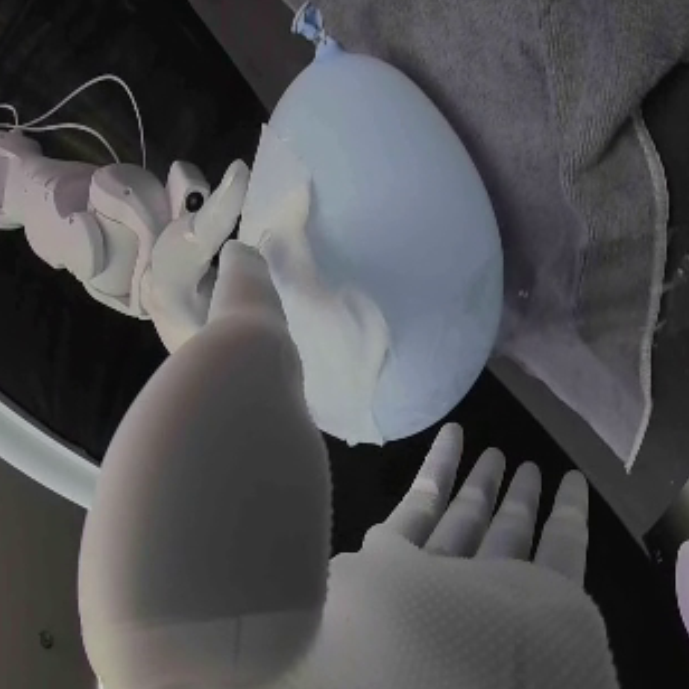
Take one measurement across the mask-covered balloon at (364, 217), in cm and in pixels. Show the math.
True size ≈ 16.0 cm
Edges: (305, 71), (445, 415)
Size in pixels = √((445 - 305)² + (415 - 71)²) = 371 px
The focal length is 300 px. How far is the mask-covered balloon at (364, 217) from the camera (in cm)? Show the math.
Distance = focal length · true size / size in pixels = 300 · 16.0 / 371 = 12.9 cm
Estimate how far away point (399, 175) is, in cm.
11.1
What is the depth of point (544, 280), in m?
0.163
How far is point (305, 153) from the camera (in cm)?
11.6
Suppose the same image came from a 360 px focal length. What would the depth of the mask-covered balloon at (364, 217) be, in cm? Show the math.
Distance = focal length · true size / size in pixels = 360 · 16.0 / 371 = 15.5 cm
